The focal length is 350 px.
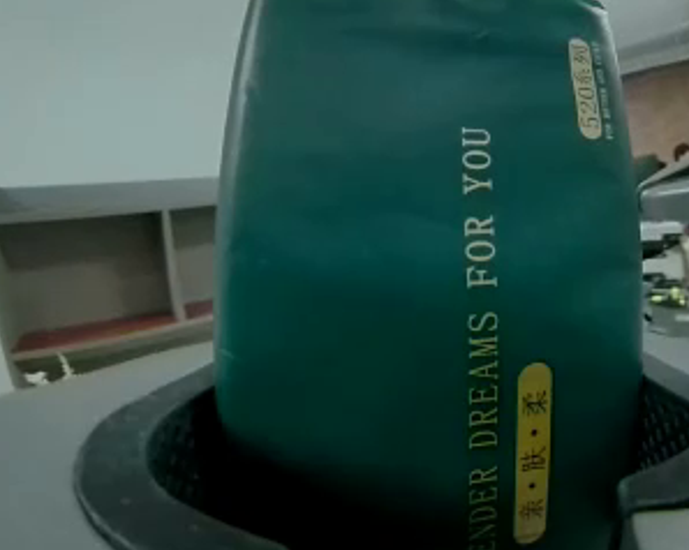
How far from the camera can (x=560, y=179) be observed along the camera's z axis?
76 mm

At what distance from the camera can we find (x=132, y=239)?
2.367ft

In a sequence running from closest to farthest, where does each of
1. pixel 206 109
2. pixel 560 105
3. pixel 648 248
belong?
pixel 560 105
pixel 206 109
pixel 648 248

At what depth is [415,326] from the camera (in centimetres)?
8.5

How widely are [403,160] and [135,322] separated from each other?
76.2 cm

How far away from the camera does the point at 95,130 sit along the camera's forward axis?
2.167 feet

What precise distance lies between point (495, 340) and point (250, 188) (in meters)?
0.071

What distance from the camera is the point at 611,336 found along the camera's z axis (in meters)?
0.079

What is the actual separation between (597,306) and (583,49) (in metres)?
0.073

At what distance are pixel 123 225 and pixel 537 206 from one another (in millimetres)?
813

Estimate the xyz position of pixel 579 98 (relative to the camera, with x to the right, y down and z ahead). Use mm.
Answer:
(63, -45, 72)

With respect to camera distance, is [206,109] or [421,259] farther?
[206,109]

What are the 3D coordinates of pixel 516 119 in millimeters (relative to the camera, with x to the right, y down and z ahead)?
(44, -39, 76)

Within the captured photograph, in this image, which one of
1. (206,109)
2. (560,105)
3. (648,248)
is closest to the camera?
(560,105)

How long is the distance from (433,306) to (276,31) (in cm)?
8.3

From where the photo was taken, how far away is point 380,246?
0.274 ft

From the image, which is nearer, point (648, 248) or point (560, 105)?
point (560, 105)

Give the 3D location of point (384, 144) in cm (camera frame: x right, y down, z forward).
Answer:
(0.9, -3.2, 8.1)

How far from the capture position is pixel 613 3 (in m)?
2.064

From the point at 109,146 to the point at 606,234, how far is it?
0.879 m

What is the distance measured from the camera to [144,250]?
2.419 feet

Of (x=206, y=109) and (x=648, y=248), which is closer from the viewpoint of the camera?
(x=206, y=109)

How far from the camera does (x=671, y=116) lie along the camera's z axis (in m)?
3.131
